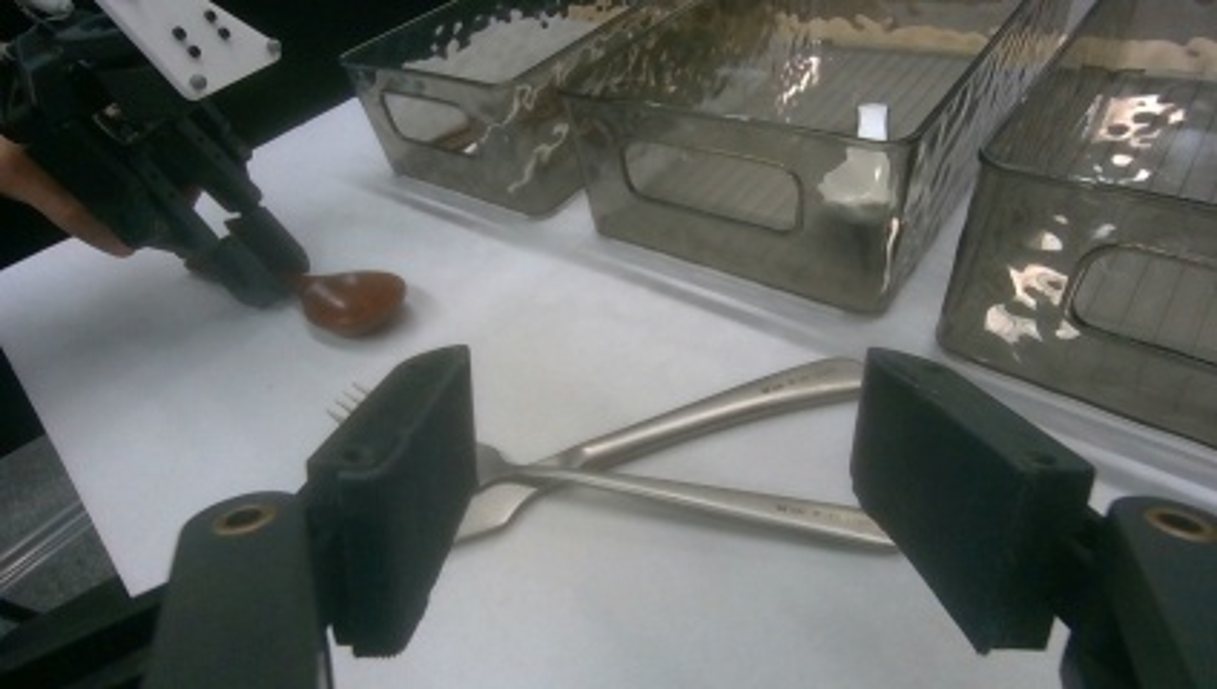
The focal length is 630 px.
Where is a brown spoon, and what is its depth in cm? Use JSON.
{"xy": [348, 300], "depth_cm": 29.3}
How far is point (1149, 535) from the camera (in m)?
0.060
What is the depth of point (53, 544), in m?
1.138
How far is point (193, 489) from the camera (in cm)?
24.9
